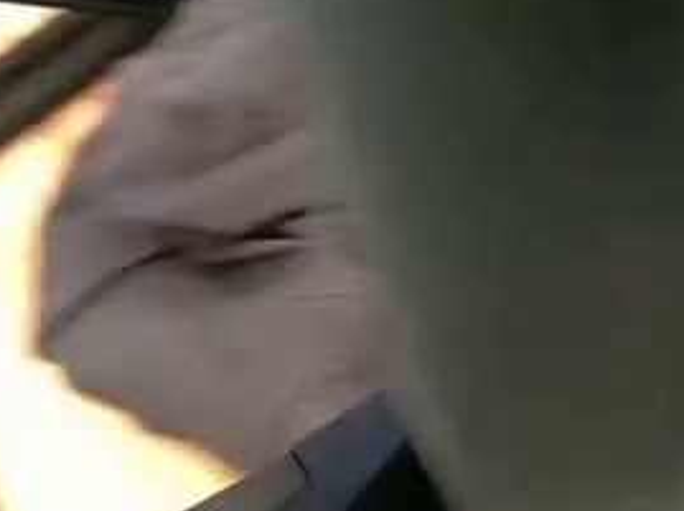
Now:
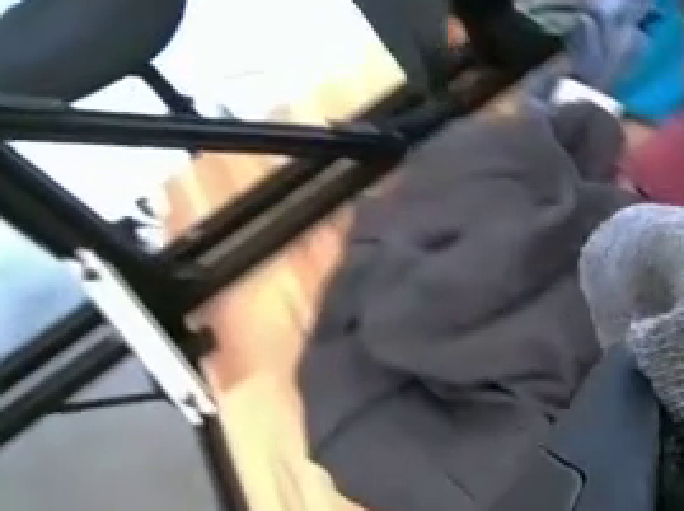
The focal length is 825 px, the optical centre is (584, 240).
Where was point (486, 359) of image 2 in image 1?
[263, 199]
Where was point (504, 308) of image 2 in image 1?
[284, 133]
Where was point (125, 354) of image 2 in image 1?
out of view
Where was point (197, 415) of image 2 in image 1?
out of view
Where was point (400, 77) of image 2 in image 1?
out of view
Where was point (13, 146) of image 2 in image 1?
out of view
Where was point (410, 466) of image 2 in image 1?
[162, 342]
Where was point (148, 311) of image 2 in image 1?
out of view
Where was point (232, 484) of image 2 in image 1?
out of view
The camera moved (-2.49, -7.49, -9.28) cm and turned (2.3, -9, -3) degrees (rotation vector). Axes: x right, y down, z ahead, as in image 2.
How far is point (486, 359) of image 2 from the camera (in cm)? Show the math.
Match in image 1: (263, 199)
Lens distortion: small
Corrected for the turn = (263, 199) rotated by (-2.3, 9, 3) degrees = (407, 221)
Parallax in y = 221 - 359 = -138 px
Pixels from centre = 221 - 240 = -19 px
Depth = (focal length * move down - pixels from centre * move ahead) / parallax = (825 * (-7.49) - (-19) * (-9.28)) / (-138) = (-6179.25 - 176.32) / (-138) = -6355.57 / (-138) = 46.1 cm
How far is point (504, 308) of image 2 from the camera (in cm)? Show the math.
Match in image 1: (284, 133)
Lens distortion: small
Corrected for the turn = (284, 133) rotated by (-2.3, 9, 3) degrees = (430, 159)
Parallax in y = 159 - 308 = -149 px
Pixels from centre = 159 - 240 = -81 px
Depth = (focal length * move down - pixels from centre * move ahead) / parallax = (825 * (-7.49) - (-81) * (-9.28)) / (-149) = (-6179.25 - 751.68) / (-149) = -6930.93 / (-149) = 46.5 cm
